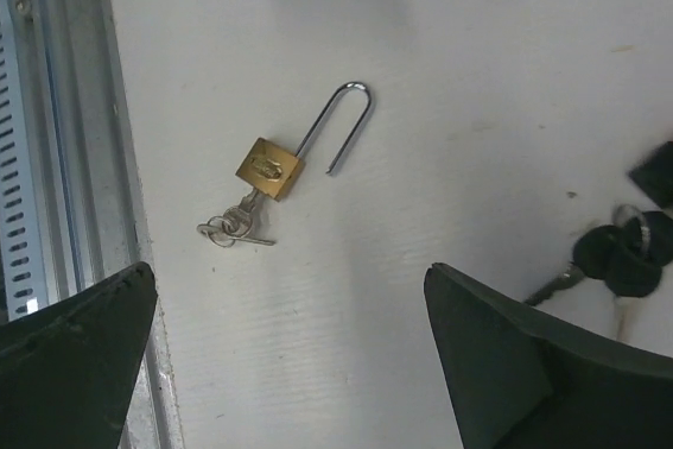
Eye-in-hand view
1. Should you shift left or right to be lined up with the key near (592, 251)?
From the hand's current position, the key near (592, 251) is to the right.
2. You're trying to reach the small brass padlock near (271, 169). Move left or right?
Compared with the jaws, the small brass padlock near (271, 169) is off to the left.
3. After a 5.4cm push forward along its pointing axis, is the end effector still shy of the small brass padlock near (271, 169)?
yes
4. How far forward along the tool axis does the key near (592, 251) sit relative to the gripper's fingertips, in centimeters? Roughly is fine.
The approach-axis offset between the TCP and the key near (592, 251) is 4cm.
